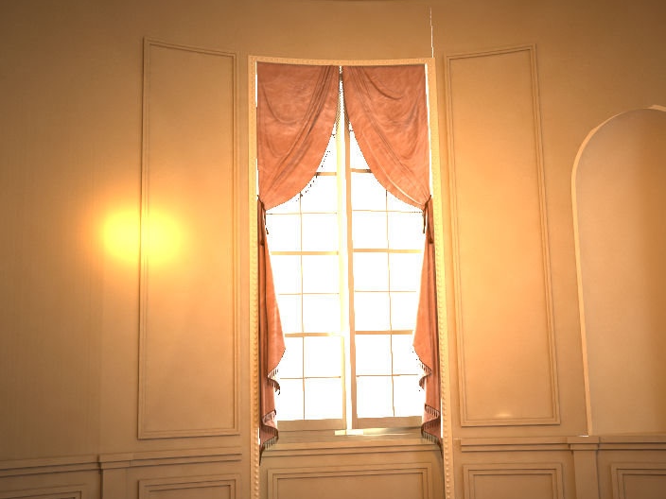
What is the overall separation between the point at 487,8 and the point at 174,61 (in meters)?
2.40

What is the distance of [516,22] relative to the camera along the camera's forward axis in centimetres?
634

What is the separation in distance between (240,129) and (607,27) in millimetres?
2780

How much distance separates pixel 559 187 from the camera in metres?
6.01

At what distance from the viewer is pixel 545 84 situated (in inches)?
243

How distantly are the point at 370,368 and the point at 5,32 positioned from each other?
11.0 ft

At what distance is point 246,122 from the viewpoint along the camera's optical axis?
628 cm

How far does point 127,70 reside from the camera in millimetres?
6000

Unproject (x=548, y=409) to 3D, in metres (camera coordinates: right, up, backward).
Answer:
(1.51, -1.12, -5.79)

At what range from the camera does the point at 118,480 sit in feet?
17.9

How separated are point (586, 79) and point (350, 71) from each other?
1.77 meters

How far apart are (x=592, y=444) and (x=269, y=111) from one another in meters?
3.34

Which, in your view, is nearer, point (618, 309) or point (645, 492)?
point (645, 492)

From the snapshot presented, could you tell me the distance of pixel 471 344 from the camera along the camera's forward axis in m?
6.02

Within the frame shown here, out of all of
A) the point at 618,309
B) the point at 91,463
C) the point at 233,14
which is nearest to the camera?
the point at 91,463

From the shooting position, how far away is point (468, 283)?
20.0 ft

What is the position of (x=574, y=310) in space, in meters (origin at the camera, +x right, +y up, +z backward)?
(1.70, -0.43, -5.83)

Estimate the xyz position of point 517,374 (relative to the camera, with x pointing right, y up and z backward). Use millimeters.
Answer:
(1318, -894, -5902)

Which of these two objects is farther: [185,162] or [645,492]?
[185,162]

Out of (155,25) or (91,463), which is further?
(155,25)

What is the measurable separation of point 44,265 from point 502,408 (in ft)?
10.6

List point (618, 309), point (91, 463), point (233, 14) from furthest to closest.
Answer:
point (233, 14) → point (618, 309) → point (91, 463)

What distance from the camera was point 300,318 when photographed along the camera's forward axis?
20.7 feet
